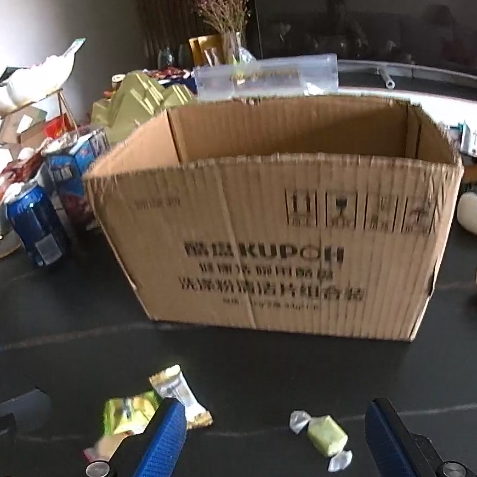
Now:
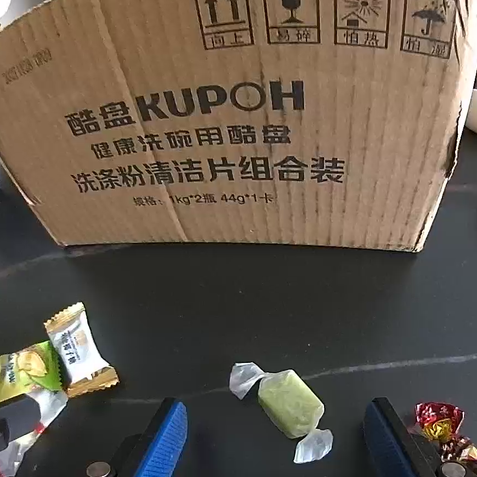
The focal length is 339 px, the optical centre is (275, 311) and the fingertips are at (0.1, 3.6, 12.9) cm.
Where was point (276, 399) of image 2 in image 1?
[318, 433]
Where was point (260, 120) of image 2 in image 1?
[316, 266]
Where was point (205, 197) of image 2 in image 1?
[275, 304]
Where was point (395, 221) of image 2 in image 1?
[395, 323]
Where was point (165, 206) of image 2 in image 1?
[245, 306]
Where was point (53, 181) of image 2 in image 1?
[160, 277]
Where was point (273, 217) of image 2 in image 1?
[317, 319]
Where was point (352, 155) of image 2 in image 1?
[369, 287]
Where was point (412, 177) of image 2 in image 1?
[405, 298]
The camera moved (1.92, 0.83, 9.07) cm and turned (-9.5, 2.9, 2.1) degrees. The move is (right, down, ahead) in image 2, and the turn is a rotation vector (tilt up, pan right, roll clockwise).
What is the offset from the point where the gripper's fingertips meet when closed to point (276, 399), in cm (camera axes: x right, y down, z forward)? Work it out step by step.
Same point in image 1: (318, 433)
Lens distortion: too large to triangulate
Depth by eye ≈ 12.5 cm
Right of the camera = (x - centre x) · depth / focal length = (276 - 275) · 12.5 / 339 = 0.0 cm
Down from the camera = (y - centre y) · depth / focal length = (399 - 311) · 12.5 / 339 = 3.2 cm
From the fingertips = (right, down, depth) - fingertips = (0.0, 3.2, 12.5) - (0.1, 3.6, 12.9) = (-0.1, -0.4, -0.4) cm
Between the fingers? yes
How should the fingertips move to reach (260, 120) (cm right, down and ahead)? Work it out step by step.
Same point in image 1: (316, 266)
Lens distortion: too large to triangulate
Depth by eye ≈ 11.3 cm
Right of the camera ≈ -0.6 cm
Down from the camera ≈ -7.2 cm
From the fingertips = (right, down, depth) - fingertips = (-0.6, -7.2, 11.3) - (0.1, 3.6, 12.9) = (-0.7, -10.8, -1.6) cm
Between the fingers? no
